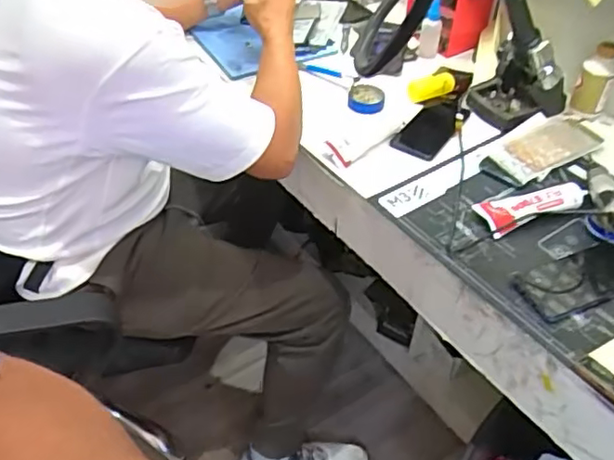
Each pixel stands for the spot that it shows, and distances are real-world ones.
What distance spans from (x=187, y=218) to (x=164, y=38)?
16.44 inches

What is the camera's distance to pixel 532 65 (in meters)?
0.928

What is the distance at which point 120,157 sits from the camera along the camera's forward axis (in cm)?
86.8

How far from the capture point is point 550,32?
0.939 meters

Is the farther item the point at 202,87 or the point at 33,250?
the point at 33,250

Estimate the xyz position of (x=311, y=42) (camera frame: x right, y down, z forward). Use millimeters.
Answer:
(8, -347, 1149)

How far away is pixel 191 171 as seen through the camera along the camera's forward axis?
87.4 cm

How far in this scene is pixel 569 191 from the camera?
828 mm

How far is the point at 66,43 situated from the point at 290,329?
1.912ft

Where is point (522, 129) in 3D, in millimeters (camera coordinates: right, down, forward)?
(327, -153, 959)

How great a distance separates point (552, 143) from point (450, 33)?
32.0 centimetres

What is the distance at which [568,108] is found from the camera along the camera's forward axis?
1001 mm

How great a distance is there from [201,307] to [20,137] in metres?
0.375

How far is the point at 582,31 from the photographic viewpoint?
93.0 centimetres

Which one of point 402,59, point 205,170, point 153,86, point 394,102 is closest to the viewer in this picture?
point 153,86

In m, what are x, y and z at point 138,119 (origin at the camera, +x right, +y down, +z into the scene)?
(-0.213, -0.141, 0.782)

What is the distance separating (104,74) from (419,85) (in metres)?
0.515

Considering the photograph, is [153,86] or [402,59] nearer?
[153,86]

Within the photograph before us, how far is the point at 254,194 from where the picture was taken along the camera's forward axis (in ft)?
4.074

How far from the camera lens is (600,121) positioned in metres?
0.990

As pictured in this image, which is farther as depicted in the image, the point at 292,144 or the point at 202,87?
the point at 292,144

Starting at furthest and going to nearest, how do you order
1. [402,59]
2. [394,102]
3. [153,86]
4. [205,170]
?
[402,59]
[394,102]
[205,170]
[153,86]

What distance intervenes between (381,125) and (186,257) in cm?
37.5
